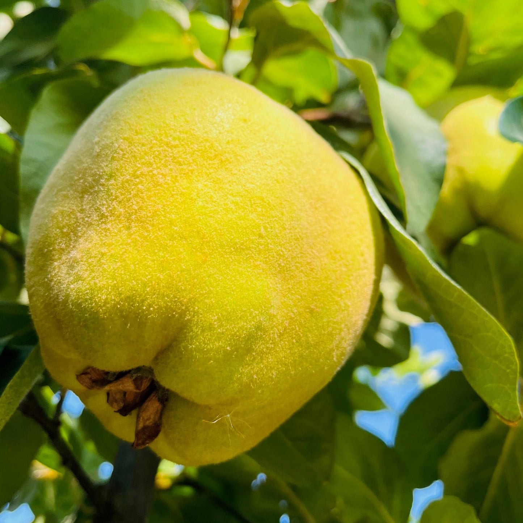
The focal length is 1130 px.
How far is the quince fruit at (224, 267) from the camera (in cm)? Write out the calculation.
Opposite edges: (311, 127), (64, 387)
True size ≈ 8.3 cm
Size in pixels = √((311 - 64)² + (387 - 127)²) = 359 px
Distance = focal length · true size / size in pixels = 1130 · 8.3 / 359 = 26.1 cm
